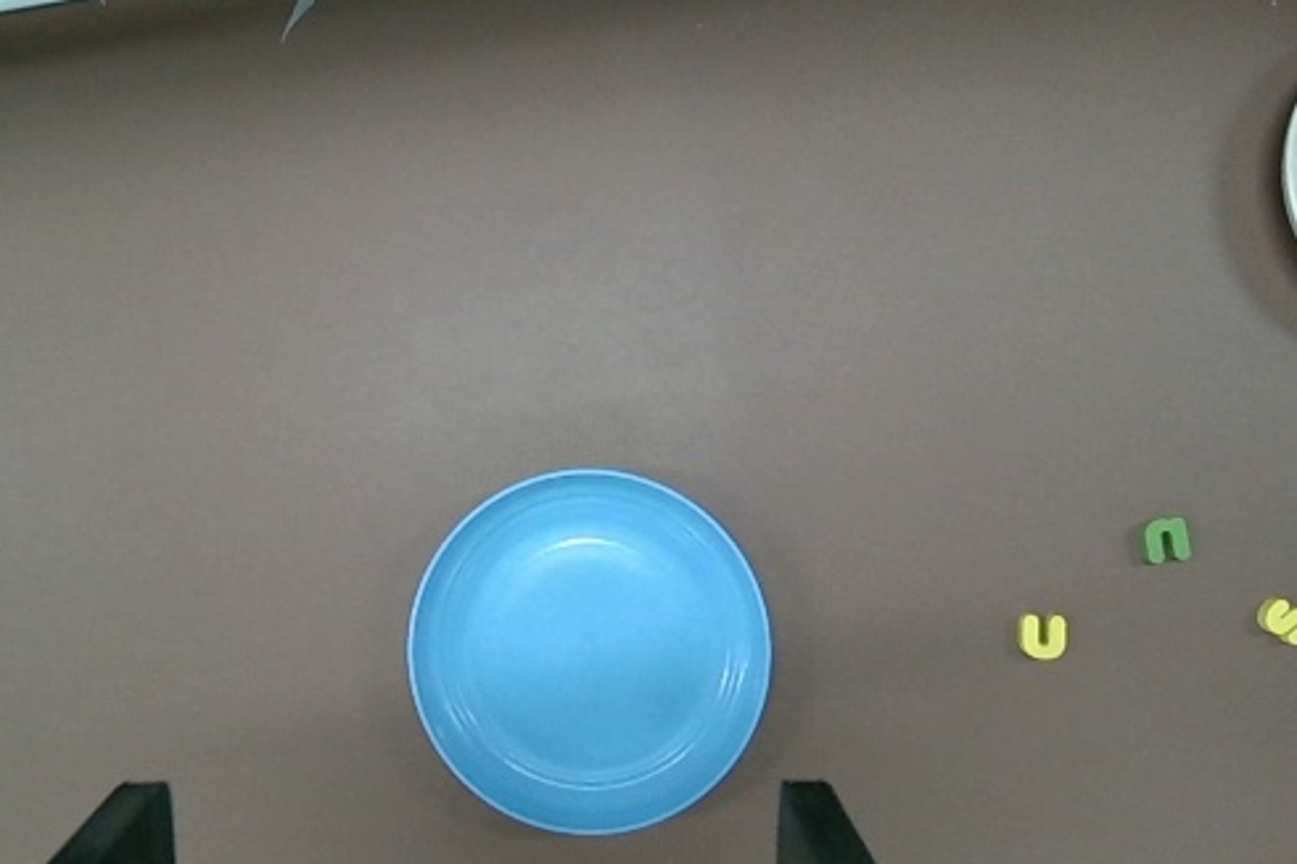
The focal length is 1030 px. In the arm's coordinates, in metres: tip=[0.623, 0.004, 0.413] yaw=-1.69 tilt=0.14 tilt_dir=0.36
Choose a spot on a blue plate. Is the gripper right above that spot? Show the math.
Blue plate: at (593, 630)
Spot straight below the gripper: (576, 550)
Error right in the image ≈ 0.008 m
Error up in the image ≈ -0.045 m
Image right, in the arm's axes = (cos(yaw), sin(yaw)) = (cos(-1.69), sin(-1.69)) = (-0.119, -0.993)
Image up, in the arm's axes = (-sin(yaw), cos(yaw)) = (0.993, -0.119)
Move = error right * image right + error up * image up = 0.008 * (-0.119, -0.993) + (-0.045) * (0.993, -0.119) = (-0.046, -0.003) m
New position = tip + move = (0.623, 0.004) + (-0.046, -0.003) = (0.577, 0.001) m
Length of the move = sqrt((-0.046)^2 + (-0.003)^2) = 0.046 m
Lined up (within 0.02 m)? 0.046 >= 0.02, so no
